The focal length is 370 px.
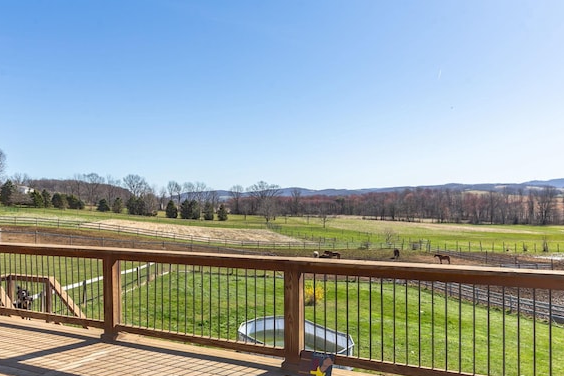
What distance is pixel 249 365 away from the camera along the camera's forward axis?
11.1 ft

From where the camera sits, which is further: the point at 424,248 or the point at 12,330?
the point at 424,248

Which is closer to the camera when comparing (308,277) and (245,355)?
(245,355)

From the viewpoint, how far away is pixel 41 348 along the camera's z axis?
3.77 meters

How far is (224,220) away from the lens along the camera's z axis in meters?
64.7

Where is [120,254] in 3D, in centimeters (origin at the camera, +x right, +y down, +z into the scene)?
(-176, 73, 398)

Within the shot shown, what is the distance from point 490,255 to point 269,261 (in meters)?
34.8

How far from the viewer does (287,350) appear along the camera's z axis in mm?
3286

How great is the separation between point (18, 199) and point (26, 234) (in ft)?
126

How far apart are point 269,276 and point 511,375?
13.3 metres

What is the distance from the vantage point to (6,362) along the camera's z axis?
335 centimetres

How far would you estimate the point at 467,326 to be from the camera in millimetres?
13524

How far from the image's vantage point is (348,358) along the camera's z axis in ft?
10.3

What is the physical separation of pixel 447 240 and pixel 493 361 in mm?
42474

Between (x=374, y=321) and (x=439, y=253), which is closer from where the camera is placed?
(x=374, y=321)

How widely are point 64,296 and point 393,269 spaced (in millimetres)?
6075

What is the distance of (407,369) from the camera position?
2.89 metres

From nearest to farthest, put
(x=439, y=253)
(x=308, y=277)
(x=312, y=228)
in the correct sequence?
(x=308, y=277), (x=439, y=253), (x=312, y=228)

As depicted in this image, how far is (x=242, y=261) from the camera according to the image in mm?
3518

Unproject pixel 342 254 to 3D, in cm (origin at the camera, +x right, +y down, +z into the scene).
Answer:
(496, 548, 2989)

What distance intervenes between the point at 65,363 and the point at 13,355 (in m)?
0.64

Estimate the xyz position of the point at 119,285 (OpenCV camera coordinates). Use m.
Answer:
(-1.84, 1.11, 4.11)

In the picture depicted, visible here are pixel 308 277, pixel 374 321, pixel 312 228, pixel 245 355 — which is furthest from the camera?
pixel 312 228
